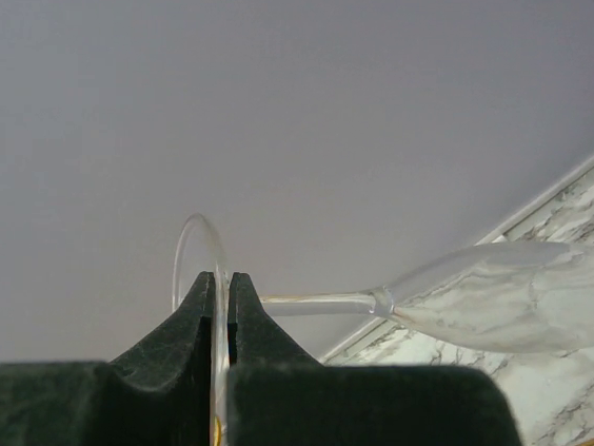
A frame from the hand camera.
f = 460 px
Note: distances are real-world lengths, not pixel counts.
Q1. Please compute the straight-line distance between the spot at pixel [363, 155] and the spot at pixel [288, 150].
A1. The distance is about 8.9 centimeters.

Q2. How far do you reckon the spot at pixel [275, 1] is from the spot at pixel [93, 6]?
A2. Around 16.5 centimeters.

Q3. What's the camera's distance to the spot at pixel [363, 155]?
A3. The camera is 53.7 centimeters from the spot at pixel [363, 155].

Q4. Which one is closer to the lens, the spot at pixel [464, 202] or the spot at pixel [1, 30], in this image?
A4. It looks like the spot at pixel [1, 30] is nearer.

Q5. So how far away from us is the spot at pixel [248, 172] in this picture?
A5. I'd estimate 52.3 centimeters.

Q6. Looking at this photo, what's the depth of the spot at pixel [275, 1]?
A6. The depth is 42.1 centimeters.

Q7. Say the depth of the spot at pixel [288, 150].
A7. 51.5 centimeters, roughly.

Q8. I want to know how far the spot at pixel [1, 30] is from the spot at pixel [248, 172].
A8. Close to 27.8 centimeters.

